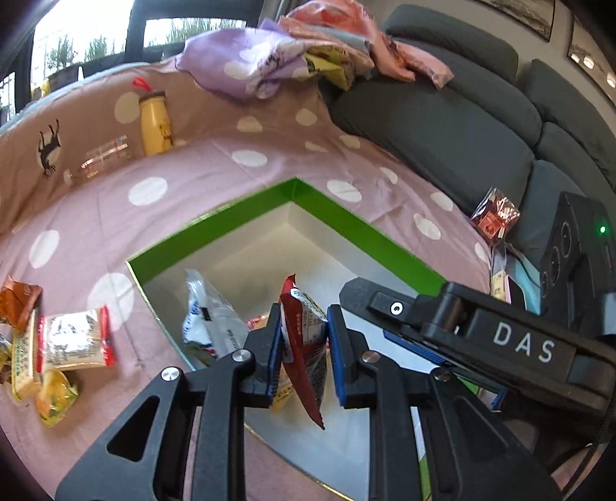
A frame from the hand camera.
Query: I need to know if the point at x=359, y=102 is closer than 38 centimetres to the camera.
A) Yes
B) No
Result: B)
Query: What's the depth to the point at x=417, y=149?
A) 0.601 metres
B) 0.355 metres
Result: A)
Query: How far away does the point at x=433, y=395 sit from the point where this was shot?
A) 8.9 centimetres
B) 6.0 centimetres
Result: B)
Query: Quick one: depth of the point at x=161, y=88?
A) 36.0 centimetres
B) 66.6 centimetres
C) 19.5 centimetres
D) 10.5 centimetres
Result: A)
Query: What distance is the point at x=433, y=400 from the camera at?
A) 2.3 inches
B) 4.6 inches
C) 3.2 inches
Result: A)
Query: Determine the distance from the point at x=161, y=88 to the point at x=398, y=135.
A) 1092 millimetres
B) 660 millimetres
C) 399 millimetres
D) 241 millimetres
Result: B)
